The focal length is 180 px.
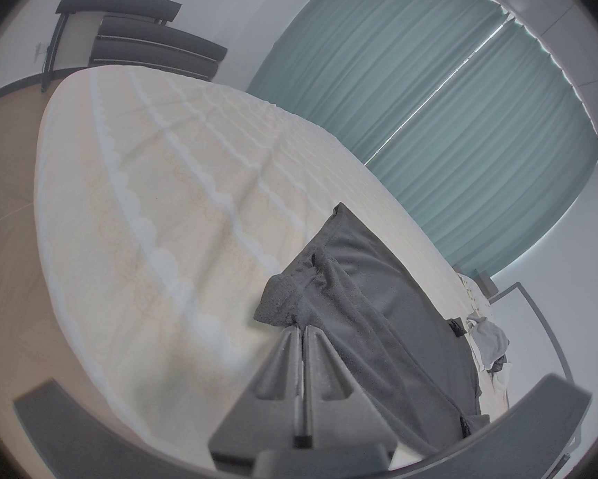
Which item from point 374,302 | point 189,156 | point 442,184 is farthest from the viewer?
point 442,184

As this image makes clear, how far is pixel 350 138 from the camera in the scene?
1.498 metres

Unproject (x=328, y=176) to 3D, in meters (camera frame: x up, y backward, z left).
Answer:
(0.149, -0.412, -0.070)

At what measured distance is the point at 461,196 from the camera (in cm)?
121.1

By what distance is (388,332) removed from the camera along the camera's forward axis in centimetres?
17.3

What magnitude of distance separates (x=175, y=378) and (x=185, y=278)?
0.060 meters

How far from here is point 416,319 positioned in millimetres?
238

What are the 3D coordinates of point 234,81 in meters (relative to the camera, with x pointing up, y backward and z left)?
(1.827, -1.591, 0.756)

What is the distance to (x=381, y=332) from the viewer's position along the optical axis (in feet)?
0.555

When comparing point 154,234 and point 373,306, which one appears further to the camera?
point 373,306

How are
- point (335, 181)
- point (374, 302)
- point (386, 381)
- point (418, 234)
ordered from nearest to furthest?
point (386, 381) < point (374, 302) < point (335, 181) < point (418, 234)

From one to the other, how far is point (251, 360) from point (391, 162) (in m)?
1.733

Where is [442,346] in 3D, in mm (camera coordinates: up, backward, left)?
(-192, -237, -254)

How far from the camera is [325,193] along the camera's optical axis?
1.093 ft

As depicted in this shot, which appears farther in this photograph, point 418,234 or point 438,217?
point 438,217

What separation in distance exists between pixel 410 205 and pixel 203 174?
1.711 meters

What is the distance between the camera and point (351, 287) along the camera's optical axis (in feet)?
0.586

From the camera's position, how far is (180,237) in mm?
117

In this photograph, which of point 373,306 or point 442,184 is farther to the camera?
point 442,184

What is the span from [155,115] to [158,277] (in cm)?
22.7

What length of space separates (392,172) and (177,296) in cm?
173.4

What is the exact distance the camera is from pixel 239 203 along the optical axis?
175 mm

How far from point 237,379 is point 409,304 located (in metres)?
0.273
